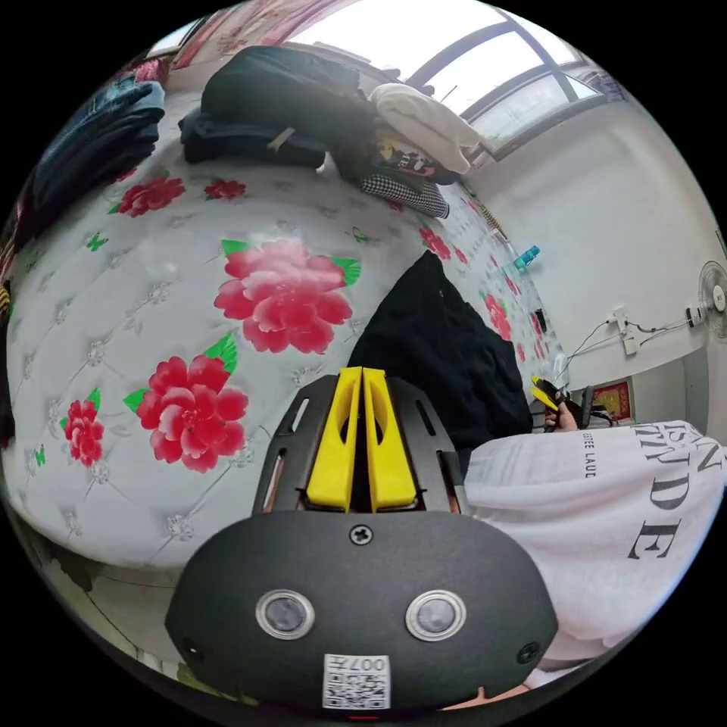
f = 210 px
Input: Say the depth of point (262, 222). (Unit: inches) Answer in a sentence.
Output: The distance between the lens and point (262, 222) is 12.4 in.
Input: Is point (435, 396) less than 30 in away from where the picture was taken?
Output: Yes.
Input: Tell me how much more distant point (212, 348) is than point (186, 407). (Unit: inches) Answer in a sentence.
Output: The range offset of point (212, 348) beyond point (186, 407) is 1.3 in.
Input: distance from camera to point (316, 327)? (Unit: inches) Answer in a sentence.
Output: Relative to the camera, point (316, 327) sits at a depth of 13.0 in.
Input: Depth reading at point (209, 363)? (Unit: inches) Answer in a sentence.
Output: In camera coordinates, point (209, 363) has a depth of 9.2 in.
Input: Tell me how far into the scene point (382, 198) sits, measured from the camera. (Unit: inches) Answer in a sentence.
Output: From the lens, point (382, 198) is about 21.5 in away.
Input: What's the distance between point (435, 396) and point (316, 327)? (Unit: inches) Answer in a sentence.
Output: The 3D distance between point (435, 396) and point (316, 327) comes to 9.7 in.
